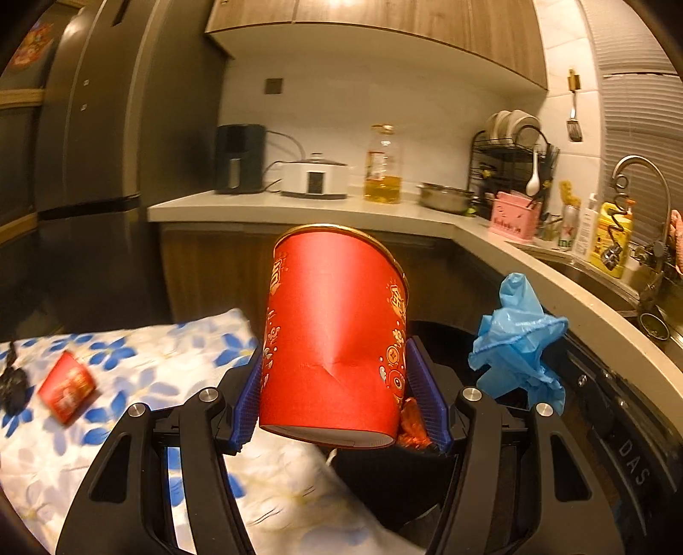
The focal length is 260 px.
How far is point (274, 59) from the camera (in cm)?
94.6
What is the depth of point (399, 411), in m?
0.09
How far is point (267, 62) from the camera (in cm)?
95.0
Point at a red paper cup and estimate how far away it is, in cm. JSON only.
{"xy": [333, 374], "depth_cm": 7.8}
